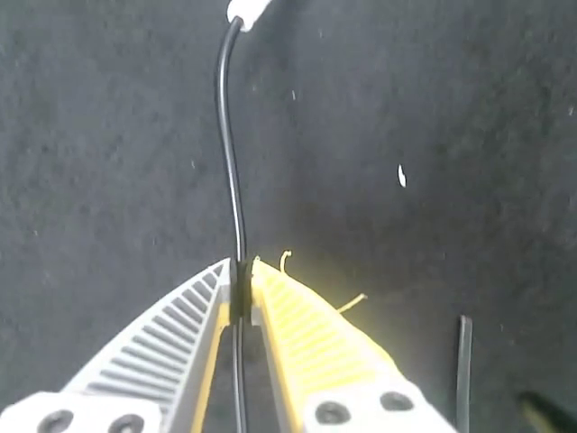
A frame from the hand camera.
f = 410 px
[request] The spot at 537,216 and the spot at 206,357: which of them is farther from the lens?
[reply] The spot at 537,216 lies farther out.
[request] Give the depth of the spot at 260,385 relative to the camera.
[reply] Close to 17.0 cm.
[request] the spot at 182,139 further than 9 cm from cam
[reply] Yes
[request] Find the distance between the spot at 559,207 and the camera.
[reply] Maybe 15.6 cm.
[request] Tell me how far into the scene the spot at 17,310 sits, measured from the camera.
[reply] Depth: 17.3 cm.
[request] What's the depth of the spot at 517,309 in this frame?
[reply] It's about 16.9 cm away.
